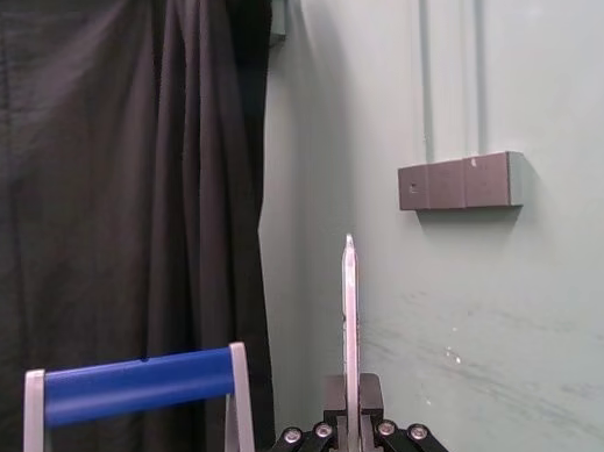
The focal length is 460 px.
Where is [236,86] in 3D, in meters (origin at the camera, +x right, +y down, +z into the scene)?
(-0.157, -0.338, 1.111)

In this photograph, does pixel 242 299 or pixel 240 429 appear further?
pixel 242 299

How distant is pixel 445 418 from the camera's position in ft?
2.93

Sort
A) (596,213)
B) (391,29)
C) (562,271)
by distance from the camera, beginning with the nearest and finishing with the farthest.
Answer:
(596,213) < (562,271) < (391,29)

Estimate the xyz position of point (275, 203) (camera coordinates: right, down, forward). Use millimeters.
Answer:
(-88, -74, 1538)

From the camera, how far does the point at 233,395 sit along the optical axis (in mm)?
730

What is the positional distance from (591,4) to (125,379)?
839 millimetres

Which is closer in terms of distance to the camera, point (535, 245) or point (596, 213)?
point (596, 213)

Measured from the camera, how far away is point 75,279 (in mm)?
1275

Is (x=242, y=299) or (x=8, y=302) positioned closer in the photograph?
(x=242, y=299)

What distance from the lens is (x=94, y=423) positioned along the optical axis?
1229 millimetres

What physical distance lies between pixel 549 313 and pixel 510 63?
40.2 cm

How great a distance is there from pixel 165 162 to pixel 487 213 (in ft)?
2.64

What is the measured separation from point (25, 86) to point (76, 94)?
0.426ft

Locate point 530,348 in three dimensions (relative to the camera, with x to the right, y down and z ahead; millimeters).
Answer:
(366, 196, 716)

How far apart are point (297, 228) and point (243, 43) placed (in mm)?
548

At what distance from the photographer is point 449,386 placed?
2.878 ft

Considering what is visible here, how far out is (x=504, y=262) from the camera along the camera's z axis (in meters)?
0.75

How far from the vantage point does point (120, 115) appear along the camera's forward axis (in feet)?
4.25

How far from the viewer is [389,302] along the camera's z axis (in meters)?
1.03

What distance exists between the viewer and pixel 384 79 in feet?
3.28

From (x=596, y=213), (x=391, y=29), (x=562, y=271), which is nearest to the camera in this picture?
(x=596, y=213)

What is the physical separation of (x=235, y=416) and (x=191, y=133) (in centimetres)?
69.1
